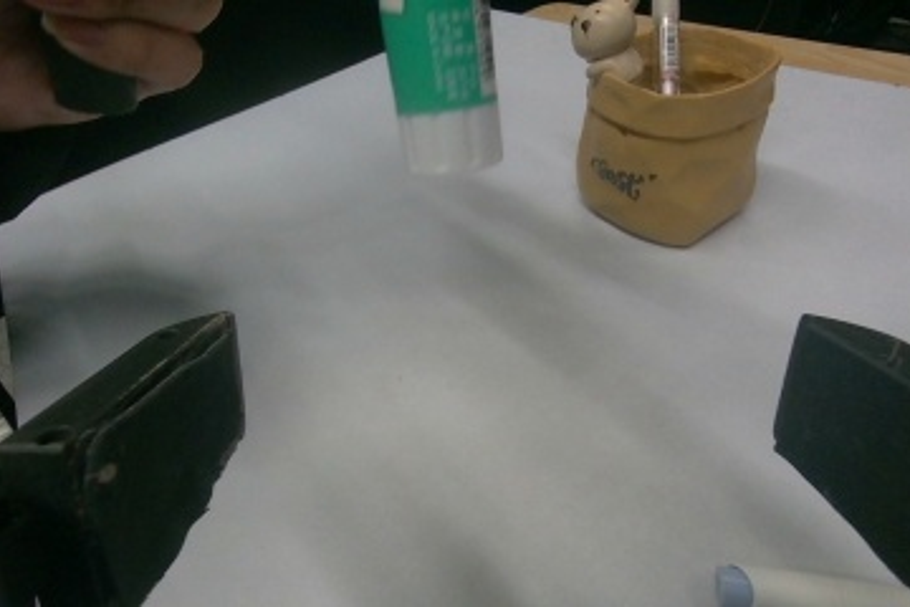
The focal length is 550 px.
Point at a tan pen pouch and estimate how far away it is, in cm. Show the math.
Location: (676, 135)
Edges: (584, 114), (756, 151)
Size in pixels = sqrt((756 - 584)^2 + (151 - 114)^2) = 176 px
Actual size: about 7.7 cm
Depth = focal length * actual size / size in pixels = 550 * 7.7 / 176 = 24.1 cm
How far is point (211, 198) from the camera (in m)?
0.384
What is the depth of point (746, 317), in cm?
22.5
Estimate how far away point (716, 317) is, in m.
0.228
